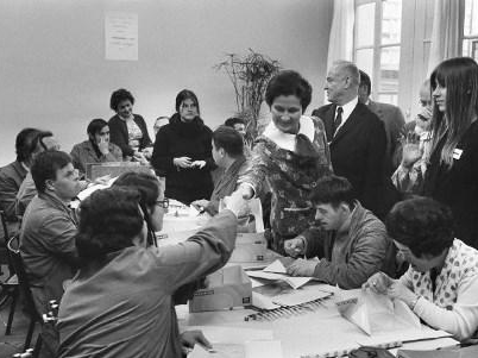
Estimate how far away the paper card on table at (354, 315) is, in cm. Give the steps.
Endpoints: (335, 302), (371, 330)
Actual span ≈ 15.7 cm
Apparent span = √((371 − 335)² + (330 − 302)²) = 46 px
Focal length ≈ 590 px
Depth = focal length × actual span ÷ apparent span = 590 × 15.7 ÷ 46 = 201.4 cm
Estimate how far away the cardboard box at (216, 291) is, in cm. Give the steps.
Endpoints: (189, 301), (251, 300)
Actual span ≈ 23.3 cm
Apparent span = √((251 − 189)² + (301 − 300)²) = 62 px
Depth = focal length × actual span ÷ apparent span = 590 × 23.3 ÷ 62 = 221.7 cm
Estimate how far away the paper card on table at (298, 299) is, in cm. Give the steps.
Endpoints: (274, 303), (328, 292)
Actual span ≈ 21.4 cm
Apparent span = √((328 − 274)² + (303 − 292)²) = 55 px
Depth = focal length × actual span ÷ apparent span = 590 × 21.4 ÷ 55 = 229.6 cm
